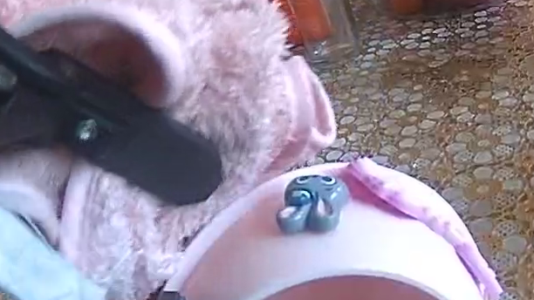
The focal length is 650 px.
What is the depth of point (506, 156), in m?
0.337
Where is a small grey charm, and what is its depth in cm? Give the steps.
Location: (311, 205)
Opposite edges: (284, 204), (345, 204)
Apparent size = 345 - 284 = 61 px
Real size ≈ 1.5 cm
Distance from the camera = focal length · real size / apparent size = 650 · 1.5 / 61 = 16.0 cm
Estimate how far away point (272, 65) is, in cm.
14.6
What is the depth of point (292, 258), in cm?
14.1
